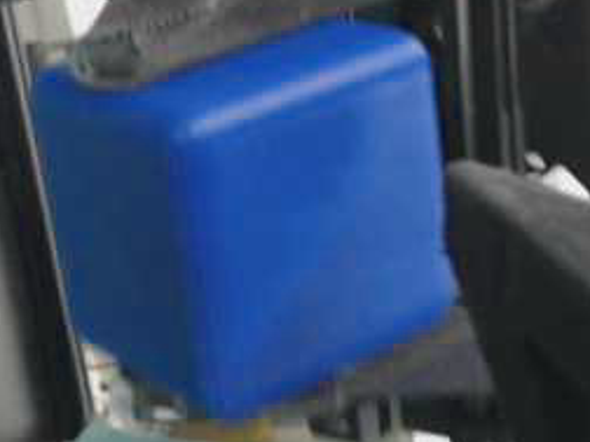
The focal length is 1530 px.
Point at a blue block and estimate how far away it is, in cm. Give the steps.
Pixel: (247, 202)
Edge pixels: (227, 60), (285, 399)
Apparent size = sqrt((285 - 227)^2 + (399 - 60)^2) = 344 px
Physical size: about 4.1 cm
Depth = focal length * physical size / apparent size = 1530 * 4.1 / 344 = 18.2 cm
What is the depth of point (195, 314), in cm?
17.5
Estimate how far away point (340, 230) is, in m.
0.183
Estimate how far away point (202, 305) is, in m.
0.175
